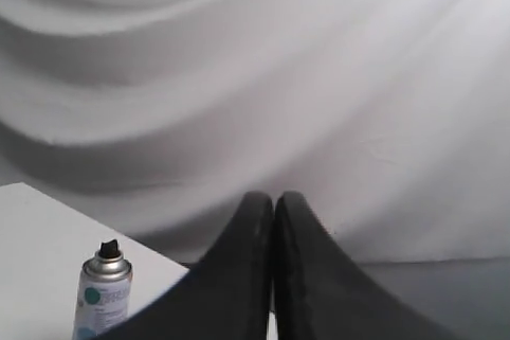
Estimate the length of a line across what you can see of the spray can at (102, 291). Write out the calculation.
Actual span ≈ 5.4 cm
Endpoints: (79, 289), (128, 295)
Apparent span = √((128 − 79)² + (295 − 289)²) = 49 px
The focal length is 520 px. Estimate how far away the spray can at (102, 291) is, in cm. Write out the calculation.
Distance = focal length × actual span ÷ apparent span = 520 × 5.4 ÷ 49 = 57.3 cm
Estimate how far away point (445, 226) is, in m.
0.90
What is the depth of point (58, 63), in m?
1.30
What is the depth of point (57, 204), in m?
1.06
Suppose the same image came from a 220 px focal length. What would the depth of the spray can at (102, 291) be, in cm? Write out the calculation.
Distance = focal length × actual span ÷ apparent span = 220 × 5.4 ÷ 49 = 24.2 cm
